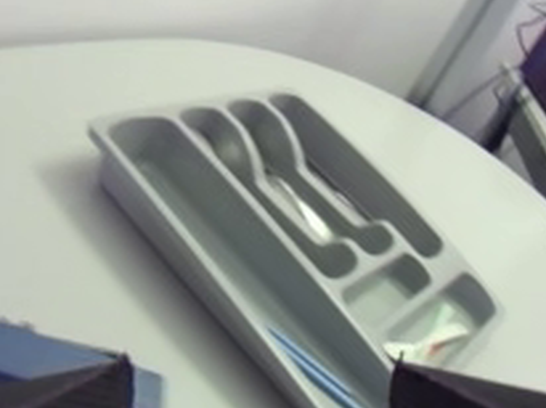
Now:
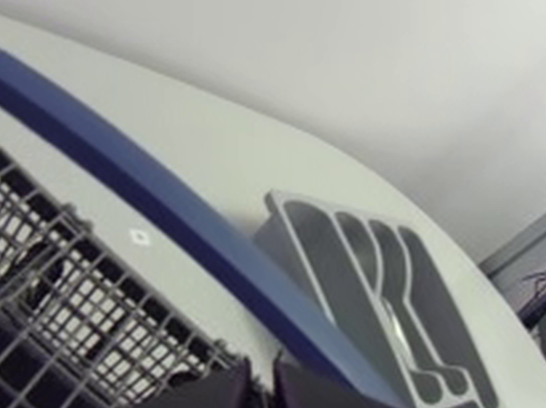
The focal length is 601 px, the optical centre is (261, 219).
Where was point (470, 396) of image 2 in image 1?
[398, 249]
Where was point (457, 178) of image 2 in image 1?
[356, 18]
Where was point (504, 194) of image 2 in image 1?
[418, 15]
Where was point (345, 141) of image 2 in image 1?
[211, 28]
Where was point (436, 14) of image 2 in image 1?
out of view
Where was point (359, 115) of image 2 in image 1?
out of view
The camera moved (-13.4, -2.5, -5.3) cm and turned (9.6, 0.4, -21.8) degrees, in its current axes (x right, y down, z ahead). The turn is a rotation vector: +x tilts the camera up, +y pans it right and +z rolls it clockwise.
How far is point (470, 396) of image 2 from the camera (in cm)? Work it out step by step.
In image 1: (398, 249)
Lens distortion: too large to triangulate
Depth by eye ~ 60.1 cm
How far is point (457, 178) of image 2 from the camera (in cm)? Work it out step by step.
In image 1: (356, 18)
Lens distortion: too large to triangulate
Depth by eye ~ 119.0 cm
